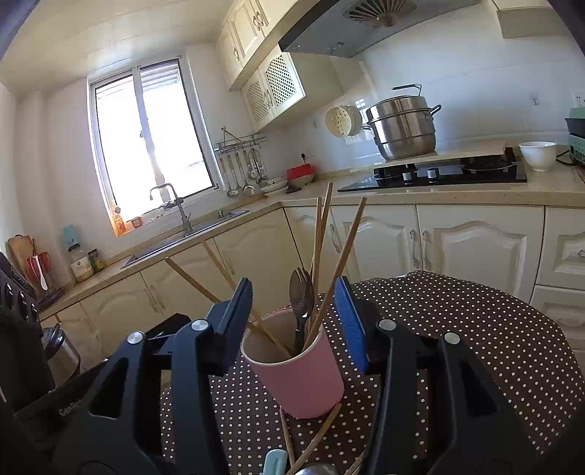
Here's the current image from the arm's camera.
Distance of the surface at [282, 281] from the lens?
I'd estimate 130.9 centimetres.
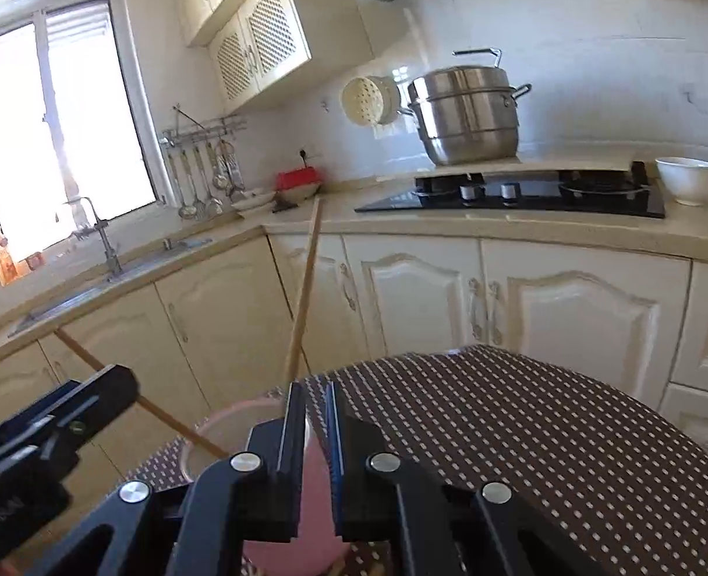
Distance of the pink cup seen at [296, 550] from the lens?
I'd estimate 16.9 centimetres.
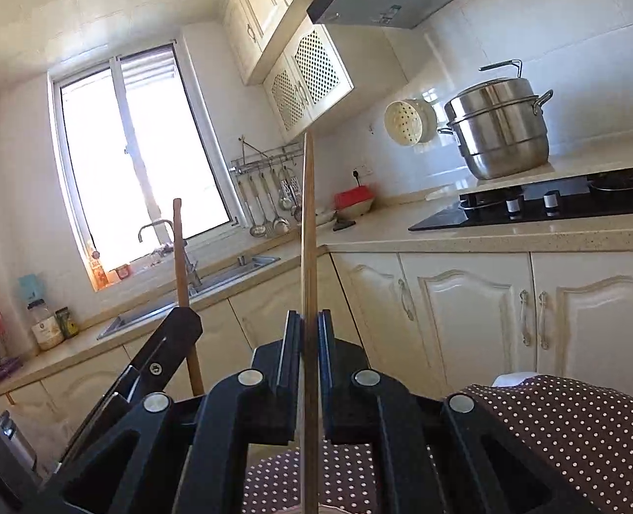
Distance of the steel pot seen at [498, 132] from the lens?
I'd estimate 61.6 centimetres.
